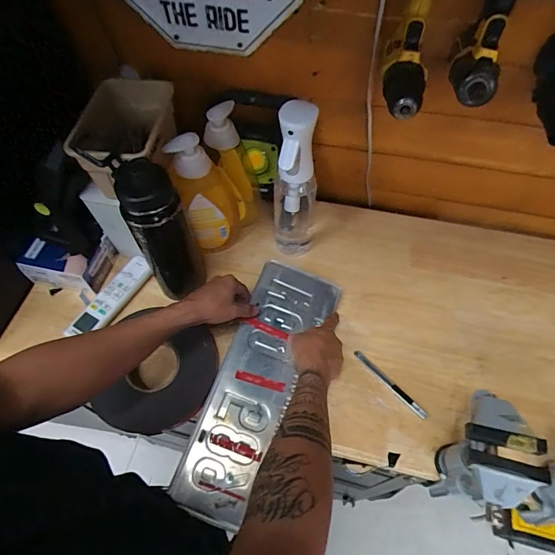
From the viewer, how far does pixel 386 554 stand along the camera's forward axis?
1.18 meters

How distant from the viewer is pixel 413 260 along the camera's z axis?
71.4cm

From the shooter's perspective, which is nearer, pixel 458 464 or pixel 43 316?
pixel 458 464

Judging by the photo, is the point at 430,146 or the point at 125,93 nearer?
the point at 125,93

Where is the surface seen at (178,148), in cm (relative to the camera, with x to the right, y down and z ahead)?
(-13.1, -17.1, 52.1)

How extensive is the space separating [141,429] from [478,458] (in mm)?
425

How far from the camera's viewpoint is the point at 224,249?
721 mm

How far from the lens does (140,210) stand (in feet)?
1.57

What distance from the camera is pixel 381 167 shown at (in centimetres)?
74.3

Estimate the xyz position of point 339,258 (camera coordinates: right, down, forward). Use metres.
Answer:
(0.112, -0.034, 0.717)

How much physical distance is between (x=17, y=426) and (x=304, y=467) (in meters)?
0.30

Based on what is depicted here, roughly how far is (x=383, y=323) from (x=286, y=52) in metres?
0.45

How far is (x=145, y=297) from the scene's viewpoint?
682mm

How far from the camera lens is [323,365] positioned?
0.50 metres

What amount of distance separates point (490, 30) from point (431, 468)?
21.32 inches

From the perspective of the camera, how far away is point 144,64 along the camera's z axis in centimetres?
66.3

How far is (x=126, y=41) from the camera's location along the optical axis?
25.01 inches

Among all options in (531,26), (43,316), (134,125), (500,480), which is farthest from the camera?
(43,316)

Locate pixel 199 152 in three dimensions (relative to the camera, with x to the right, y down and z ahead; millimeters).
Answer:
(-106, -169, 534)

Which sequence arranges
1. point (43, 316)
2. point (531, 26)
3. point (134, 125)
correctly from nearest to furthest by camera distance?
point (531, 26) → point (134, 125) → point (43, 316)

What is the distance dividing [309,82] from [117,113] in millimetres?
302

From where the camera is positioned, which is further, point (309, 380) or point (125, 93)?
point (125, 93)

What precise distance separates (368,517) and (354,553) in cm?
10.6
